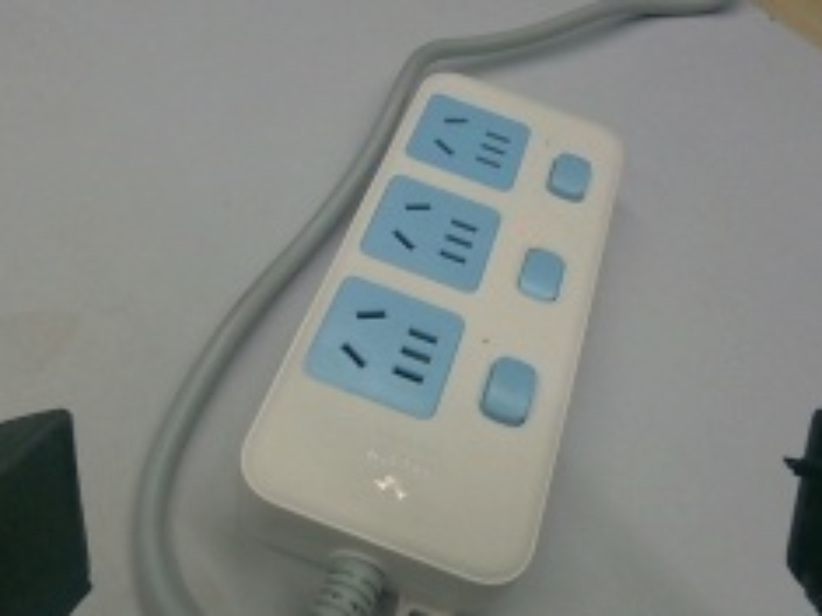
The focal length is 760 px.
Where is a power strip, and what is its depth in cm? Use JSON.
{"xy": [452, 323], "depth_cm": 19.8}
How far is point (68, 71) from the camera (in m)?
0.27
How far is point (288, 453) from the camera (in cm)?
17.2
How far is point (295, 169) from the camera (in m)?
0.26
